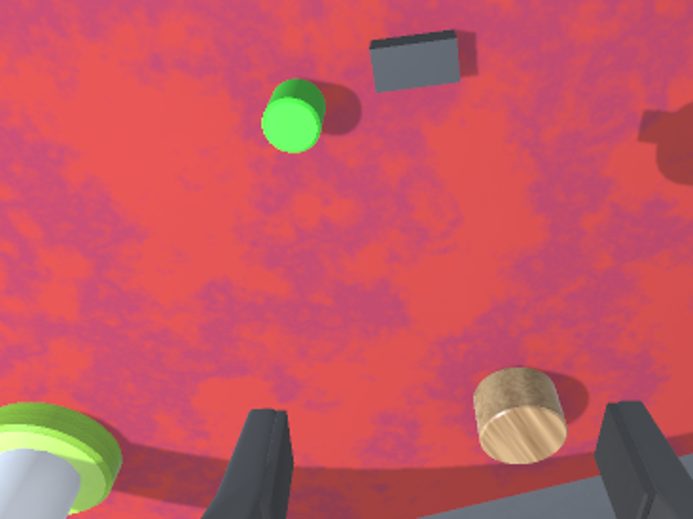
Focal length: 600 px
The camera is separated from the block near (x=415, y=61) by 24.4 centimeters.
The camera is separated from the cylinder near (x=294, y=116) by 24.7 centimeters.
The camera is separated from point (x=72, y=152) by 29.3 centimeters.
